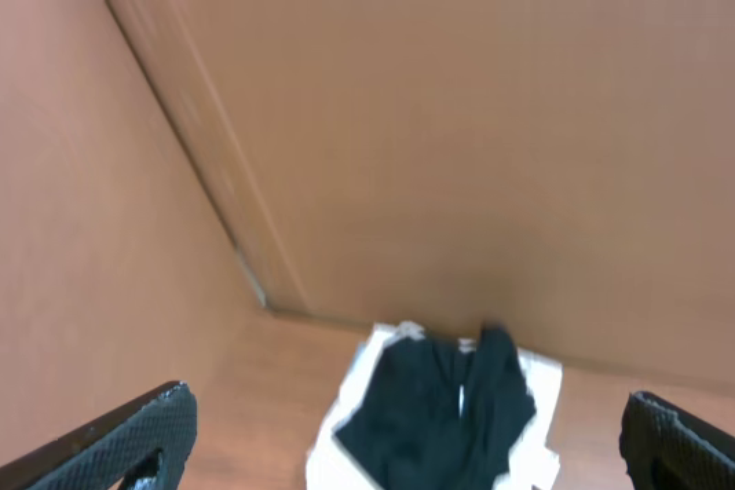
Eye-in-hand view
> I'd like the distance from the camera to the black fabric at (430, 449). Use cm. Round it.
50
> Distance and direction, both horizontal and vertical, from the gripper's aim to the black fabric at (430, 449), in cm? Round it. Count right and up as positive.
(2, -35)
